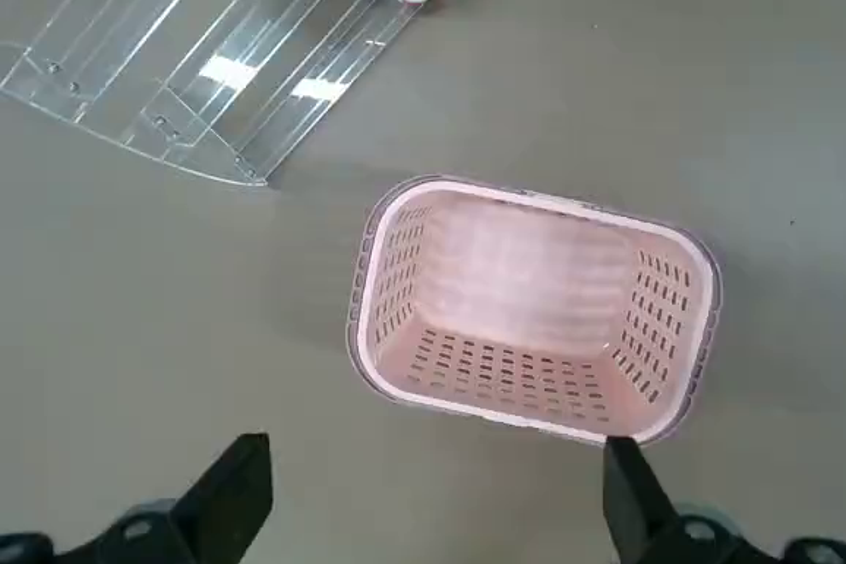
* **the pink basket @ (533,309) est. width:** 20.0 centimeters
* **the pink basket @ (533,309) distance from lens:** 64.7 centimeters
